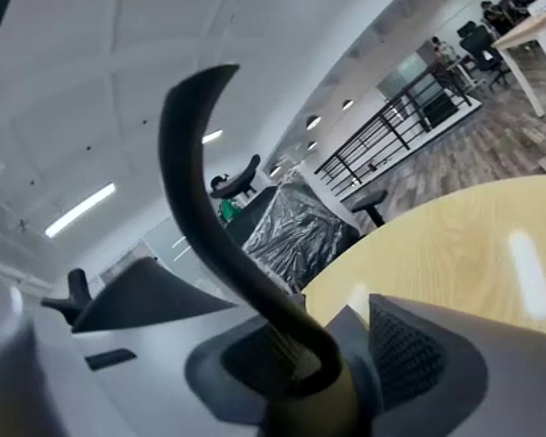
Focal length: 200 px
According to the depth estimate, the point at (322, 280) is 40.3 cm from the camera.
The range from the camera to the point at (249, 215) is 111.3 cm.
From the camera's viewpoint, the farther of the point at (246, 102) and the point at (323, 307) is the point at (246, 102).
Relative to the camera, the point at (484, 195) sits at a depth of 15.8 cm.
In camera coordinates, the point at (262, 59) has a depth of 347.2 cm.
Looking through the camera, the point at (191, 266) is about 415.4 cm away.
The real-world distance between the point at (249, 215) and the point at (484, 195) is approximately 103.0 cm.
